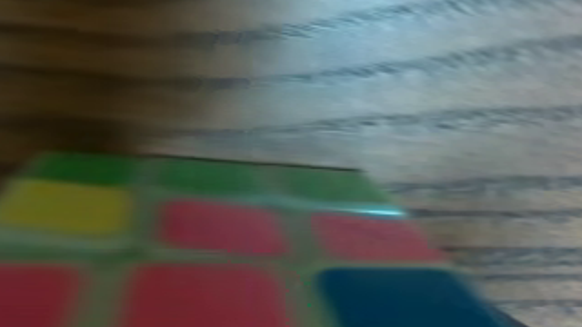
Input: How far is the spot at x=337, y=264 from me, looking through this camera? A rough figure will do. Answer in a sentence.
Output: It's 7 cm away.
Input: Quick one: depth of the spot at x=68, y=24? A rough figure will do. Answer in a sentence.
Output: The camera is 9 cm from the spot at x=68, y=24.
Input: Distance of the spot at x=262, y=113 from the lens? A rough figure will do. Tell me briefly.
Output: About 10 cm.
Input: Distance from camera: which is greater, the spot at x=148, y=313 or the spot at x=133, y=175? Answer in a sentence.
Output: I'd go with the spot at x=133, y=175.
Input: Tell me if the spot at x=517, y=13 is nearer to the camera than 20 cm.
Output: Yes
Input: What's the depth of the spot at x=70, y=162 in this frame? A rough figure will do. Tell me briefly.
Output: Roughly 9 cm from the viewpoint.
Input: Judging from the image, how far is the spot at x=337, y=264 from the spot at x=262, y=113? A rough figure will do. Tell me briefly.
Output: 4 cm
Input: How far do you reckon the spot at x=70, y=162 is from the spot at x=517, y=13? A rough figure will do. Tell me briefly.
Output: Roughly 8 cm in a straight line.
